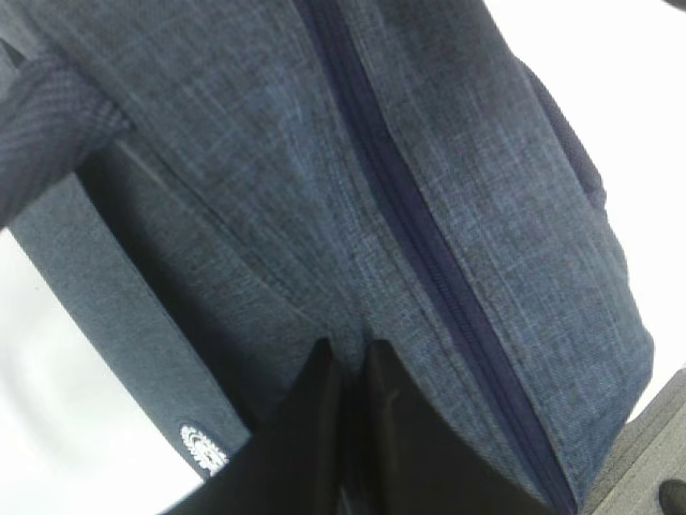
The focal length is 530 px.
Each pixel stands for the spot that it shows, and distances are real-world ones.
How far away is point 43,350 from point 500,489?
23.0cm

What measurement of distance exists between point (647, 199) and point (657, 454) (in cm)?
149.6

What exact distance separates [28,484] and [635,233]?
0.423 m

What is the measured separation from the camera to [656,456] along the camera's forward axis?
1572 millimetres

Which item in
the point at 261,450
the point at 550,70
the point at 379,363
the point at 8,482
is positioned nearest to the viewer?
the point at 261,450

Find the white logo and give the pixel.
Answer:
(203,450)

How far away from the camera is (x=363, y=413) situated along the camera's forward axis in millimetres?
100

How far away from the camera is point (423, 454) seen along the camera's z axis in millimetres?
74

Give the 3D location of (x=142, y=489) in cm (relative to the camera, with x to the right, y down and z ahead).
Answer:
(-9.5, 11.7, 25.0)

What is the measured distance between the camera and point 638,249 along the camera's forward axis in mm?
415

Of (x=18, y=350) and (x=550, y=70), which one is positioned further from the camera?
(x=550, y=70)

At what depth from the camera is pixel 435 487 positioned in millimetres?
66

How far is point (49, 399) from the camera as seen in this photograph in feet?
0.770

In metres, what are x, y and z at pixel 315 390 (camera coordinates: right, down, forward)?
(-0.005, 0.026, 0.093)

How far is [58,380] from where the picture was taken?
0.778ft

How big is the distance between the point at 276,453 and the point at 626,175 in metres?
0.422

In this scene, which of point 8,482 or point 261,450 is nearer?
point 261,450

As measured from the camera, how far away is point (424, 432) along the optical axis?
8.0 centimetres
